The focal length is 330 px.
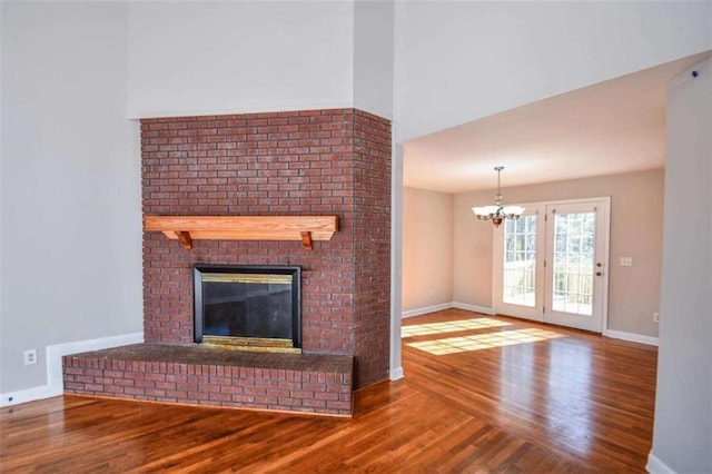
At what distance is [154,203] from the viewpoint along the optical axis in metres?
3.28

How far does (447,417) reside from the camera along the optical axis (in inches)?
102

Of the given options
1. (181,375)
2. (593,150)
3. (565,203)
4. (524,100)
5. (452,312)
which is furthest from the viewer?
(452,312)

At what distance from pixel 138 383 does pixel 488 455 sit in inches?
112

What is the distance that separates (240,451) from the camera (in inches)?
85.3

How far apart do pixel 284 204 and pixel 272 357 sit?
140 centimetres

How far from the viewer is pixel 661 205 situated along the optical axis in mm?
4332

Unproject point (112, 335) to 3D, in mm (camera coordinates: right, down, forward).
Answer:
(-2370, 960, 3184)

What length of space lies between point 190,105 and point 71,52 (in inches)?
43.4

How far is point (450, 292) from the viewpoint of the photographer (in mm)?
6750

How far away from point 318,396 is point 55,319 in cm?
248

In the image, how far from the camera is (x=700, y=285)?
1.70 metres

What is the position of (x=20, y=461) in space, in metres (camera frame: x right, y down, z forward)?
(-2.11, 1.41, 2.05)

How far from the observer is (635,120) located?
2596mm

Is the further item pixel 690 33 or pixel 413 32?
pixel 413 32

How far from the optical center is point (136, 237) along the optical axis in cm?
330

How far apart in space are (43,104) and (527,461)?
15.5ft

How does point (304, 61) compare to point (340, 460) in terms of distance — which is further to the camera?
point (304, 61)

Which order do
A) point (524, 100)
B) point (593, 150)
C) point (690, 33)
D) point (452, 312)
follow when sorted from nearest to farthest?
point (690, 33)
point (524, 100)
point (593, 150)
point (452, 312)

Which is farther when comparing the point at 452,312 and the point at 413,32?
the point at 452,312

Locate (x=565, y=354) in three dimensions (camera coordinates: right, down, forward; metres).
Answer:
(2.57, 1.44, 4.00)

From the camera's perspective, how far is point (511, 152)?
359cm

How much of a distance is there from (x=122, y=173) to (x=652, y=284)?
657 cm
